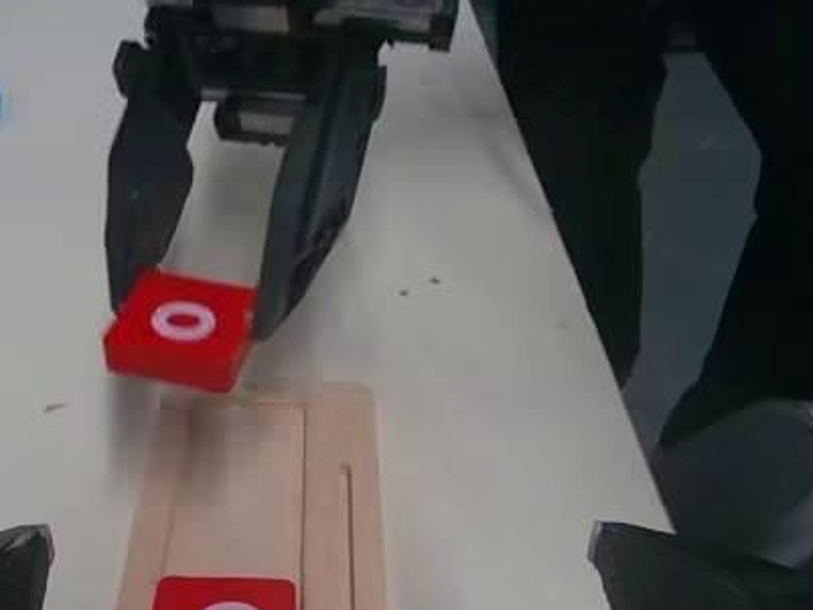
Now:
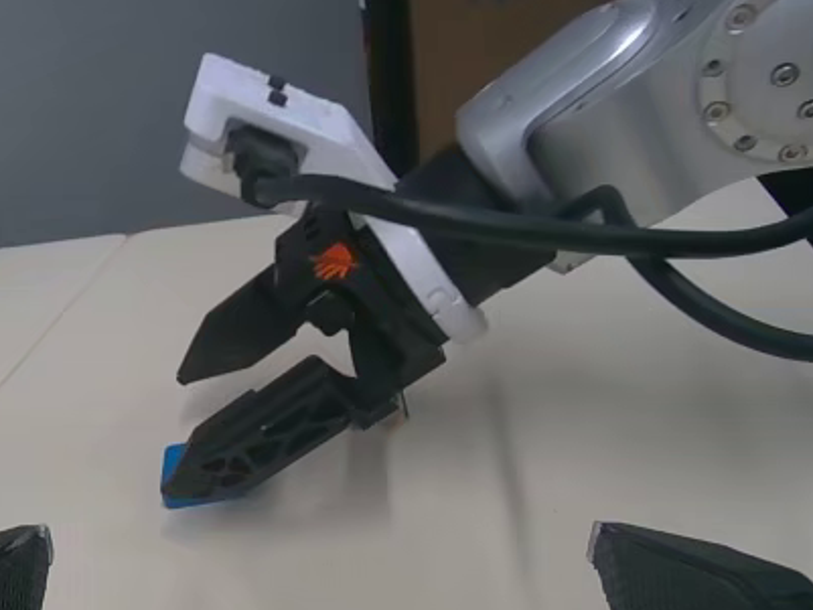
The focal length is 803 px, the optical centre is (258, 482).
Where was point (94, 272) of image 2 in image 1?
out of view
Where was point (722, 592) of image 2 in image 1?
on the gripper
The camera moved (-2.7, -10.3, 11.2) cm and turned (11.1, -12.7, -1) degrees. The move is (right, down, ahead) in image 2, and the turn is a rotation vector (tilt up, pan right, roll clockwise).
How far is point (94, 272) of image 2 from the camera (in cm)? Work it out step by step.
Match in image 1: out of view, so can't triangulate
Estimated depth: about 55.9 cm
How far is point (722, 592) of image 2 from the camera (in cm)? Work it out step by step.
Match in image 1: it moves with the camera, so can't triangulate
Estimated depth: about 7.6 cm
